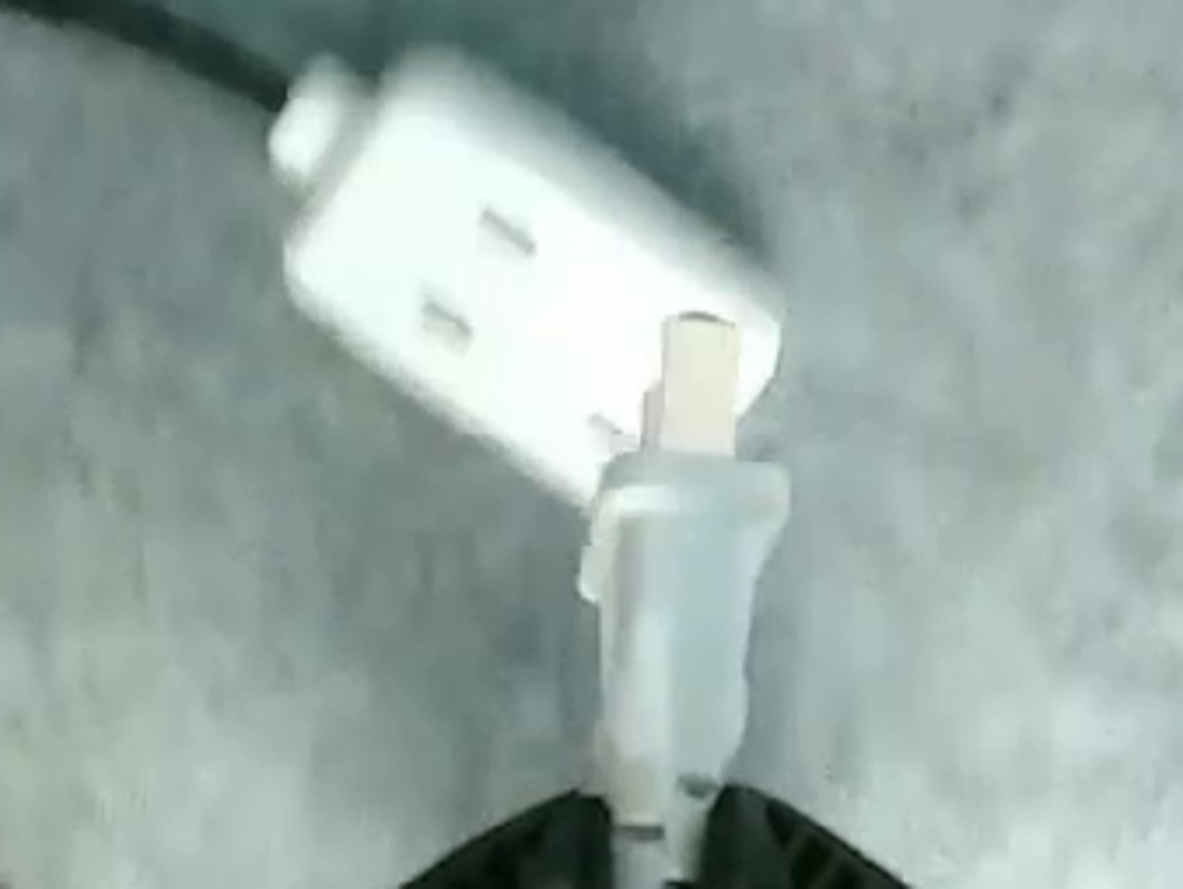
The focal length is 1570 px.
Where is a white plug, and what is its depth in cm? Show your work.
Location: (474, 246)
Opposite edges: (417, 397), (594, 145)
Size in the image = √((594 − 417)² + (397 − 145)²) = 308 px
True size ≈ 3.4 cm
Distance = focal length × true size / size in the image = 1570 × 3.4 / 308 = 17.3 cm
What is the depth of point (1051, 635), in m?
0.204
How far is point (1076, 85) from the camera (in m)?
0.173
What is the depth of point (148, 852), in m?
0.220
